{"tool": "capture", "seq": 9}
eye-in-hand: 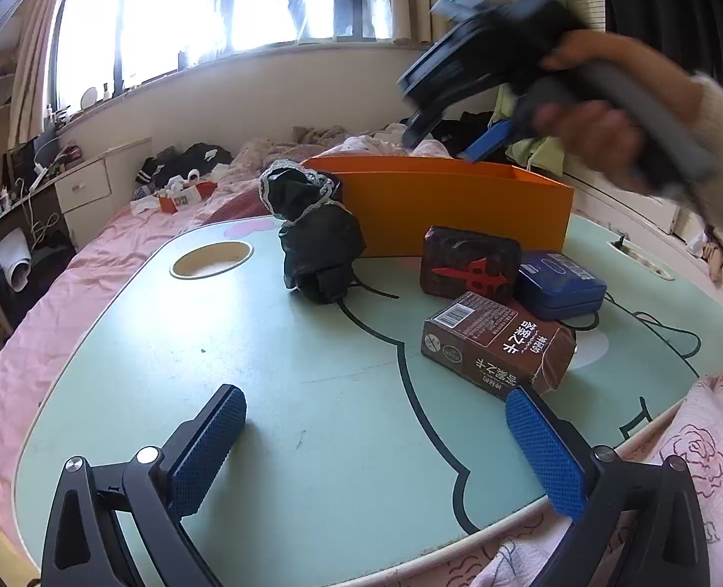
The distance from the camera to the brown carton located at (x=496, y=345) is twelve centimetres.
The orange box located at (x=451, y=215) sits twenty-two centimetres from the camera.
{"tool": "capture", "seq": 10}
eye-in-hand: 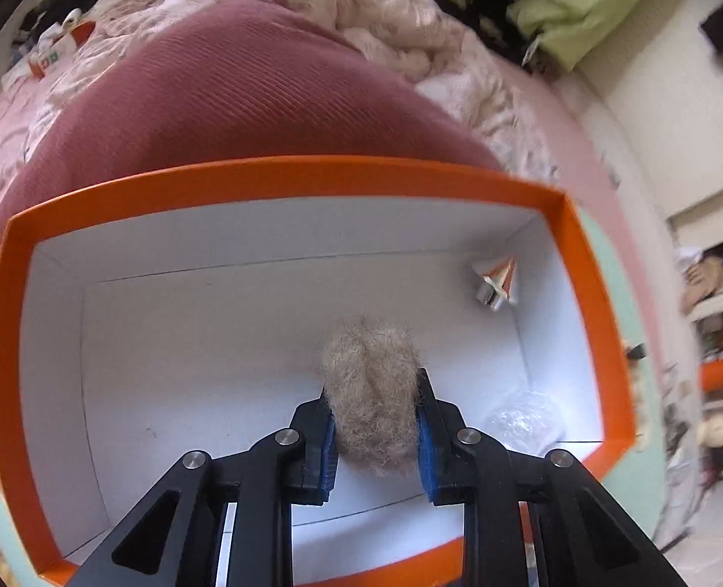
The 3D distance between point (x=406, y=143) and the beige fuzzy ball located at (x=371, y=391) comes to fourteen centimetres.
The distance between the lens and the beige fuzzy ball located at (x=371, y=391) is nine centimetres.
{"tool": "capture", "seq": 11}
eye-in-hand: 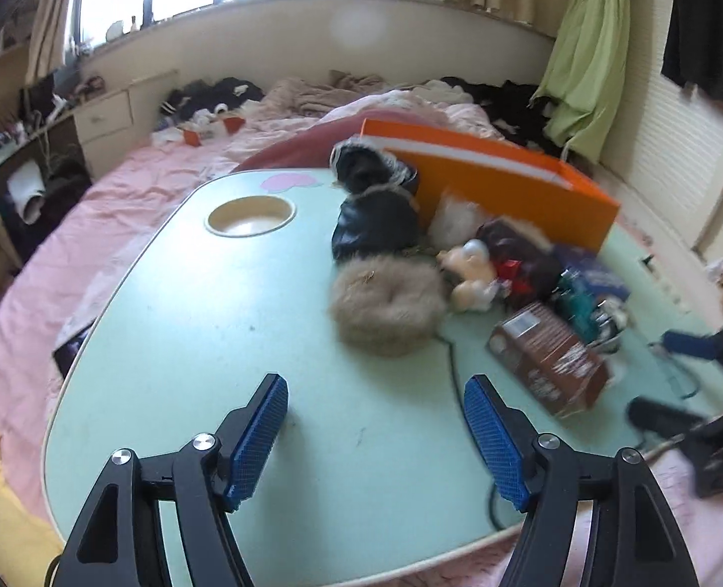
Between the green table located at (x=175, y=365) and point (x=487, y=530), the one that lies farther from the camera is the green table located at (x=175, y=365).
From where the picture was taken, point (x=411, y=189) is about eighteen centimetres away.
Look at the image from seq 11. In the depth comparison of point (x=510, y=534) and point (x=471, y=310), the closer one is point (x=510, y=534).
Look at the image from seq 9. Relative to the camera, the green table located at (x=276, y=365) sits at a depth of fourteen centimetres.
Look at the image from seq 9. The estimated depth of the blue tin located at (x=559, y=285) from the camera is sixteen centimetres.
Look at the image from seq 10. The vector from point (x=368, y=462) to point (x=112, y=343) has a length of twelve centimetres.
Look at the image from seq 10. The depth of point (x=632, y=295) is twenty-two centimetres.
